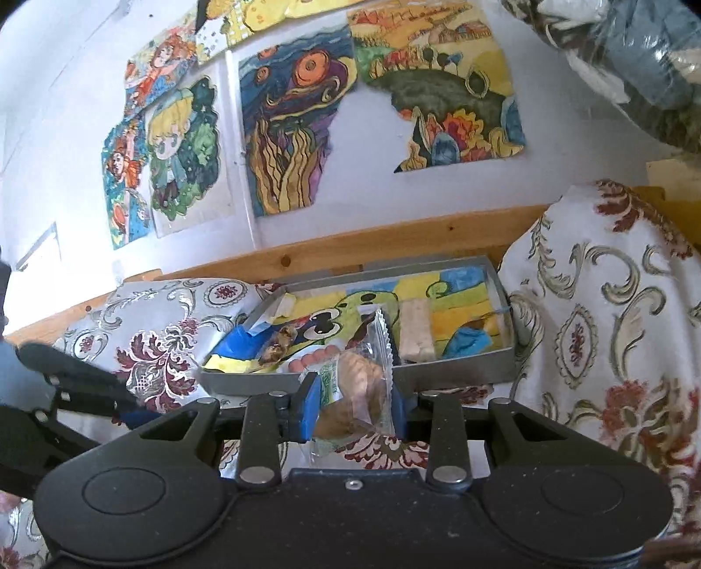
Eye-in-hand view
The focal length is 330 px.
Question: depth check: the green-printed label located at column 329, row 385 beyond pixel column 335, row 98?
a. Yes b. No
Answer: b. No

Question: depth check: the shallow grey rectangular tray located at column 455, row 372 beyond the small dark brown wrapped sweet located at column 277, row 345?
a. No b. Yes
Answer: a. No

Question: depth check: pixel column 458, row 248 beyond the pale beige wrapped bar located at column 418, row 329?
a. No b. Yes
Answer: b. Yes

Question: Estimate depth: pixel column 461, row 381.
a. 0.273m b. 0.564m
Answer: a. 0.273m

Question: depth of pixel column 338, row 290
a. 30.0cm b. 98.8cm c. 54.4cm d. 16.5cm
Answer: c. 54.4cm

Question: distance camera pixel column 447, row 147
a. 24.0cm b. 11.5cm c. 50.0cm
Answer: c. 50.0cm

